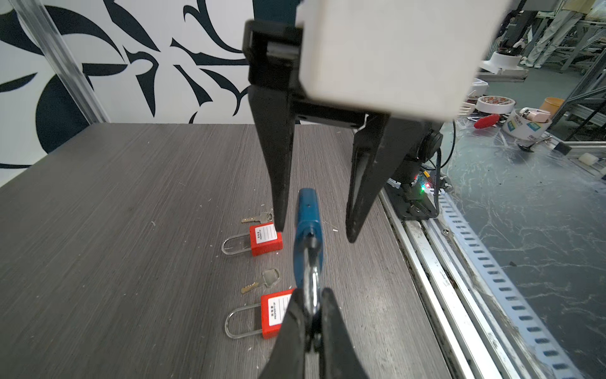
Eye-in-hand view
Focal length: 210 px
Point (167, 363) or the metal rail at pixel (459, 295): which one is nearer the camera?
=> point (167, 363)
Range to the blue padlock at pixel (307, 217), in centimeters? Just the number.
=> 11.1
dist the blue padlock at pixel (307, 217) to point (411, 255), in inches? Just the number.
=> 10.9
